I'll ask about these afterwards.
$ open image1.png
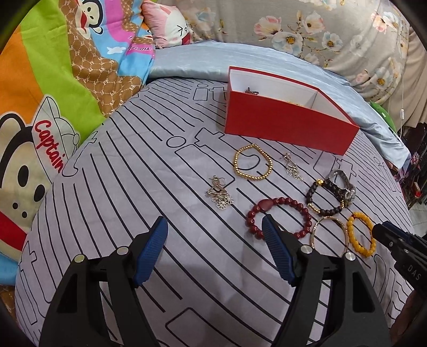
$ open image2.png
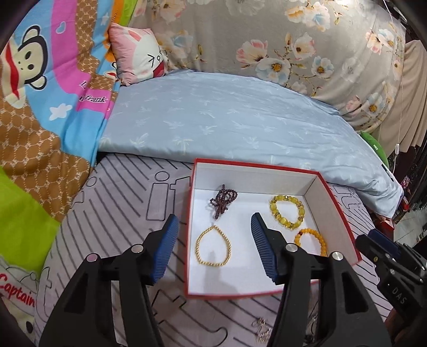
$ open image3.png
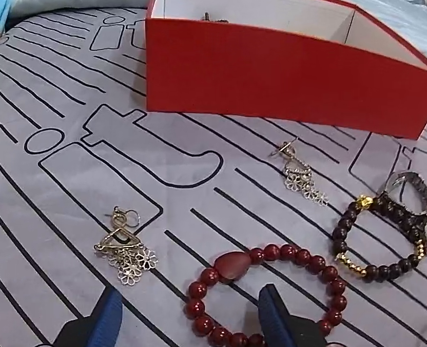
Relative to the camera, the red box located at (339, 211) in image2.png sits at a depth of 8 inches.
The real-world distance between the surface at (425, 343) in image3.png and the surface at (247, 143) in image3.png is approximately 6 inches.
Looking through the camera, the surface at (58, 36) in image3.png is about 12 inches away.
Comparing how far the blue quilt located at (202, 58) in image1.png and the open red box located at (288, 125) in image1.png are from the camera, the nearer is the open red box.
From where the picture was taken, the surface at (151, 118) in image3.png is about 8 inches away.
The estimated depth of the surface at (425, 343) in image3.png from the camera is 5 inches.
